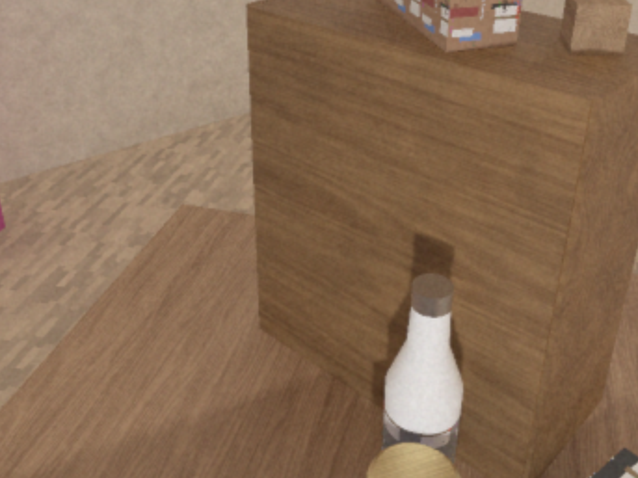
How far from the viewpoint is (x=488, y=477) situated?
68.9 cm

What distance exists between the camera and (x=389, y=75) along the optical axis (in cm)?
57.3

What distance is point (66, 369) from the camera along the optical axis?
2.638ft

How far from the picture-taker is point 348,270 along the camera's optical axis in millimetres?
707

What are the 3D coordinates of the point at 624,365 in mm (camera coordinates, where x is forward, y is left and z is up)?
(812, -327, -133)

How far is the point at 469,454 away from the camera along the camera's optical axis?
694 mm

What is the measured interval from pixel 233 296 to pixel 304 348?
13.9 centimetres

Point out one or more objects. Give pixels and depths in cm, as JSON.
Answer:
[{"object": "cube", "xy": [594, 23], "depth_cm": 52.8}]

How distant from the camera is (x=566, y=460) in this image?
2.320ft

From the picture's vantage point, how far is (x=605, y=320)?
0.67m

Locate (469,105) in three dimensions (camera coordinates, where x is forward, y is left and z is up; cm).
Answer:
(53.4, -11.0, 9.8)

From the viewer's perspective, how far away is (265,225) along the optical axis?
772 mm
